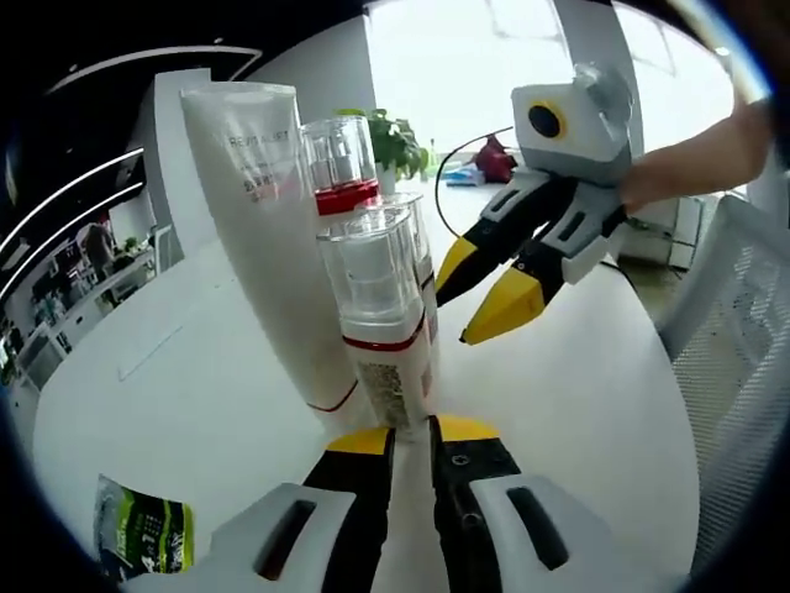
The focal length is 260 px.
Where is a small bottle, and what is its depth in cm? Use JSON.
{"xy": [368, 250], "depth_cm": 7.0}
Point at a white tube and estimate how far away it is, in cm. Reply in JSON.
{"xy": [242, 124], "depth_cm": 6.4}
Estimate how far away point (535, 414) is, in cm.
13.5
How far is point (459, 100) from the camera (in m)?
1.711
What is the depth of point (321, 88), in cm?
192.2
